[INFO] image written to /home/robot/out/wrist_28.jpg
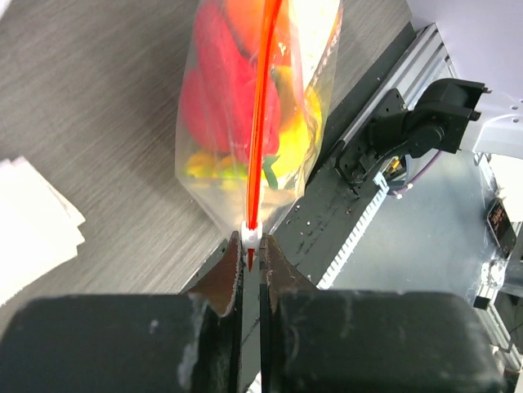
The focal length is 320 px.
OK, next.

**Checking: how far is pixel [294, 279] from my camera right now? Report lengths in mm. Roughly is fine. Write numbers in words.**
ninety-three millimetres

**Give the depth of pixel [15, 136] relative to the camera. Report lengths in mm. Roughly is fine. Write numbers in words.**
two hundred fifty-eight millimetres

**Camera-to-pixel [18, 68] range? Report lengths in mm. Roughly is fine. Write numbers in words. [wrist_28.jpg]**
two hundred sixty millimetres

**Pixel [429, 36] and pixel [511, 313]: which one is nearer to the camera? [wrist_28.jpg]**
pixel [429, 36]

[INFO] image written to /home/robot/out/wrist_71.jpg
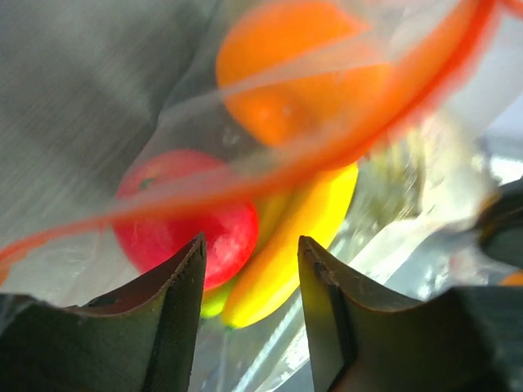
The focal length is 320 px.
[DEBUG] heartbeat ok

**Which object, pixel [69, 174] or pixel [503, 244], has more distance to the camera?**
pixel [69, 174]

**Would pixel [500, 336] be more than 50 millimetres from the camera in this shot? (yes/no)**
no

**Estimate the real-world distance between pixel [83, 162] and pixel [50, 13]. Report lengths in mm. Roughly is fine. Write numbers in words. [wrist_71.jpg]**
eighty-one millimetres

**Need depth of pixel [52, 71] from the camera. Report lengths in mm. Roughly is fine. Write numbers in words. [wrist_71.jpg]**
one hundred seventy-three millimetres

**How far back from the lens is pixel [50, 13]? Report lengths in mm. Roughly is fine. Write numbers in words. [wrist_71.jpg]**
one hundred sixty-five millimetres

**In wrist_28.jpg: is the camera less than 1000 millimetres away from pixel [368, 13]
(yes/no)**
yes

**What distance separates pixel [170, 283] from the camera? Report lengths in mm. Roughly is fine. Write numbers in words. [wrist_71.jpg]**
eighty-six millimetres

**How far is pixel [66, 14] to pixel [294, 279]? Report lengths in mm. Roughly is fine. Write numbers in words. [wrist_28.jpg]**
three hundred nineteen millimetres

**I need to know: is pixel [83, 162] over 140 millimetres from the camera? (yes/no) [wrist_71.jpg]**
yes

